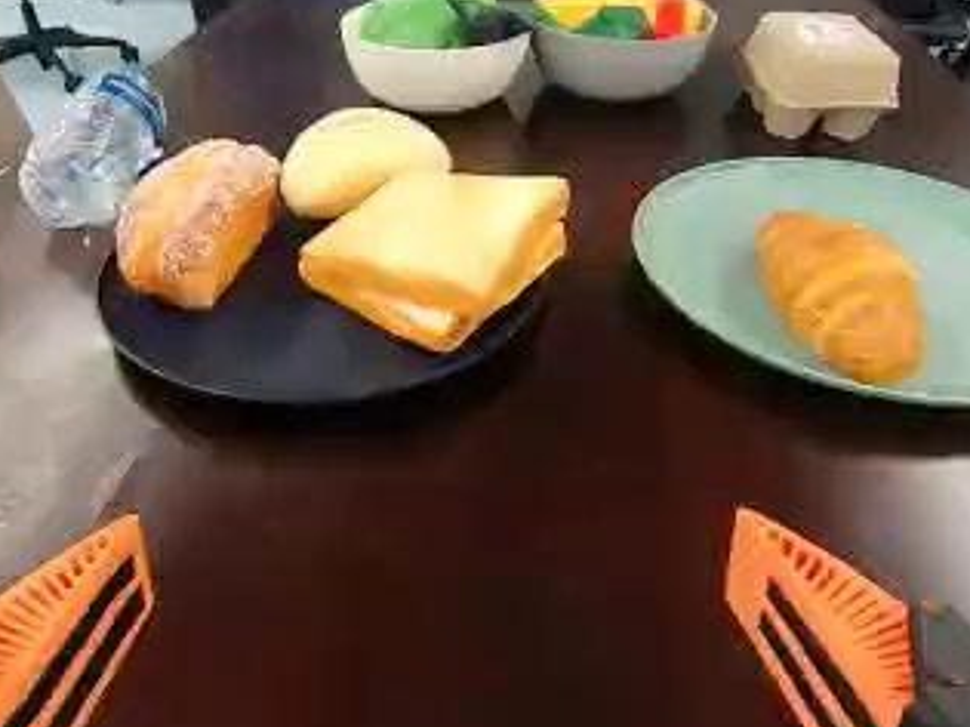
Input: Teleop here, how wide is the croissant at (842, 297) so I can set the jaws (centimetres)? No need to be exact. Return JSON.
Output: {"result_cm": 7}
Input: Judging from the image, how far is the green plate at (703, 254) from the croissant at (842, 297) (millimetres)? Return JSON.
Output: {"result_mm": 92}
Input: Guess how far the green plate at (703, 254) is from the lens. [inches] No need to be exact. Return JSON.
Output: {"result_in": 17}
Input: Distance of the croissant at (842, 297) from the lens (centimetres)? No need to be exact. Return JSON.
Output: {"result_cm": 36}
